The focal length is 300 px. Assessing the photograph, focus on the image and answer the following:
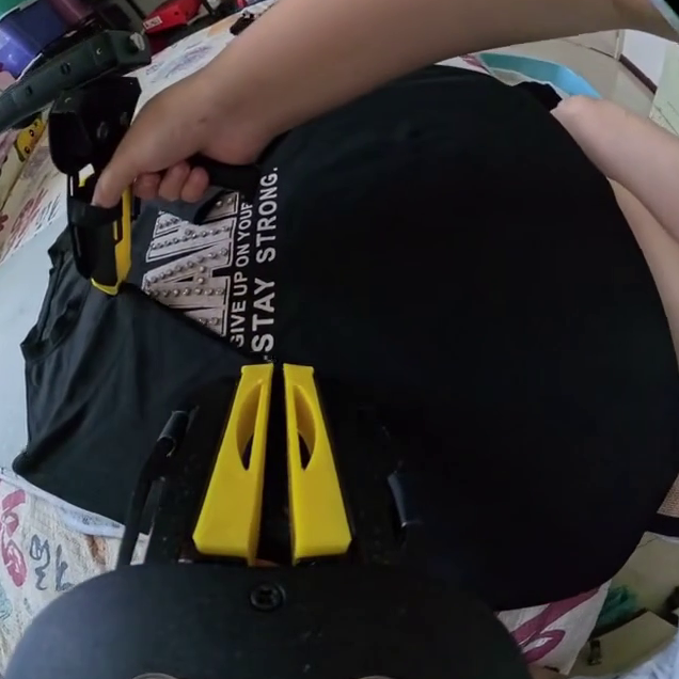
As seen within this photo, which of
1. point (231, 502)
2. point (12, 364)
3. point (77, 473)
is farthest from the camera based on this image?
point (12, 364)

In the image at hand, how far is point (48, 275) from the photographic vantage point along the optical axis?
327 millimetres

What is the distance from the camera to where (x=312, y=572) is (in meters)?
0.047

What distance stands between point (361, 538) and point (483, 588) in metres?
0.187

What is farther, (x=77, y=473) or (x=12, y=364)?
(x=12, y=364)

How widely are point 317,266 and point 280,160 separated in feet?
0.490

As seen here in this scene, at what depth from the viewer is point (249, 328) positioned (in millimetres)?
237

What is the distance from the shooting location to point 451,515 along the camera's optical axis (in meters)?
0.177

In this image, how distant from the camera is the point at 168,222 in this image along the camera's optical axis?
0.293 metres

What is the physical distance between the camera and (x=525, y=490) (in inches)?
6.88

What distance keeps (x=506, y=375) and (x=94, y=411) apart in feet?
1.228

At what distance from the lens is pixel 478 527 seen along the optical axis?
17.1 cm

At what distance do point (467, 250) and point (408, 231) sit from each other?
0.050 meters

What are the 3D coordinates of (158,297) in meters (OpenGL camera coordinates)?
(-0.180, 0.046, -0.263)

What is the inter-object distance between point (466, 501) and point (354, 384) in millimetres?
113

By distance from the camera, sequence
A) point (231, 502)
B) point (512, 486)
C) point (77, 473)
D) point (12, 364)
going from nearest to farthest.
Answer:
point (231, 502)
point (512, 486)
point (77, 473)
point (12, 364)

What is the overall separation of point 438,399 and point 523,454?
74 mm

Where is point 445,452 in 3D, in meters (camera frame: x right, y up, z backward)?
(0.074, -0.074, -0.191)

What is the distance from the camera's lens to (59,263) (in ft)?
1.045

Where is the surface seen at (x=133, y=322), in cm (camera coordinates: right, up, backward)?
(-20.3, 2.0, -25.1)

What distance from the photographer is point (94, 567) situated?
0.200 metres

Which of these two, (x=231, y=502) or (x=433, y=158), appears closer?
(x=231, y=502)

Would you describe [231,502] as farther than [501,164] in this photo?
No
